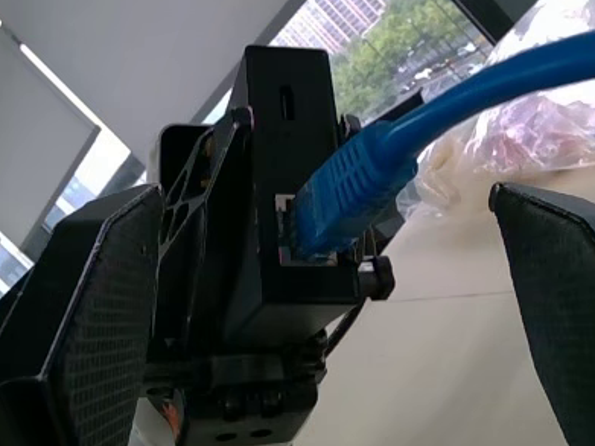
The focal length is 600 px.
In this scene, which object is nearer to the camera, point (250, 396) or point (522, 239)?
point (522, 239)

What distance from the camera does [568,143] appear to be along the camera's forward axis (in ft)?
1.397

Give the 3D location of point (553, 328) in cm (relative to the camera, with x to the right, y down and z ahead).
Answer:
(3.6, 1.5, 8.6)

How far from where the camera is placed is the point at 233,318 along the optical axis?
0.131m

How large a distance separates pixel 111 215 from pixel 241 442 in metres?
0.110

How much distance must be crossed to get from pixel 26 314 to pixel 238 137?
0.068 metres

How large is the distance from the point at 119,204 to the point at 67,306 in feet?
0.086

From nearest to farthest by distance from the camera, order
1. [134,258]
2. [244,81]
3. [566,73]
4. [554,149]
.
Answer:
1. [566,73]
2. [134,258]
3. [244,81]
4. [554,149]

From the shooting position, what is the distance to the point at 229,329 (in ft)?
0.444

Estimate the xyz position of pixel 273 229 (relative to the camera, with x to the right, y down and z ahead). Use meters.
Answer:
(-0.005, 0.001, 0.113)

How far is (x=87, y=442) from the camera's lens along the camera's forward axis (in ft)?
0.216

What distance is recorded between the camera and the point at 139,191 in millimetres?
99

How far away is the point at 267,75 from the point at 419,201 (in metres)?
0.478

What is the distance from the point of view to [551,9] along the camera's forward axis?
0.507 meters

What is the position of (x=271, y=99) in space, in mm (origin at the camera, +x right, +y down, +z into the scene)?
(-6, -26, 127)

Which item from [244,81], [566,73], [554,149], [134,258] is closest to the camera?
[566,73]

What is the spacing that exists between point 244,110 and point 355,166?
52 millimetres

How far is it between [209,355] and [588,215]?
0.325ft

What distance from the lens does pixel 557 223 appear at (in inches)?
3.27

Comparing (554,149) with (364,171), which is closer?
(364,171)

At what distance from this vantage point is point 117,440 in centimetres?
7.5

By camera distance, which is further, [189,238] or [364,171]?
[189,238]

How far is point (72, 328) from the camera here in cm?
6.4
